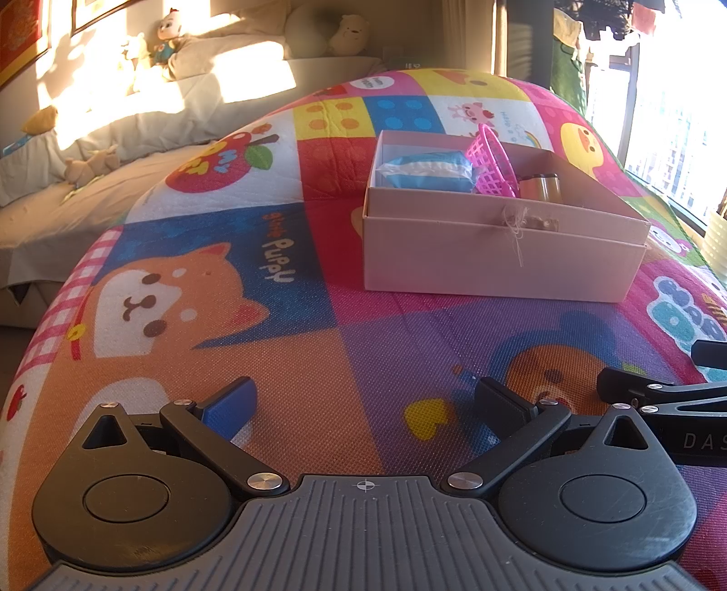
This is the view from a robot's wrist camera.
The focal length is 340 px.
depth from camera for the point at 594,305
Measure in mm.
Answer: 204 mm
Can you tell how far the pink cardboard box seen at 500,268 is from the camera? Measure in mm.
Answer: 196 mm
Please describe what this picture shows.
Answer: A black robotic gripper is positioned over a colourful cartoon-patterned surface on which a pale pink box of small items rests, with a sunlit sofa and a window in the background.
Is the point seen at 543,185 more than 400 mm from where the picture was taken? (yes/no)
Answer: No
Between the colourful cartoon play mat seen at 282,346 and the pink toy sieve seen at 493,162, what's closest to the camera?
Answer: The colourful cartoon play mat
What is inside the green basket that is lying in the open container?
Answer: The basket in the container is pink, not green, and its contents cannot be seen clearly.
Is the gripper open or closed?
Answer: The gripper is open.
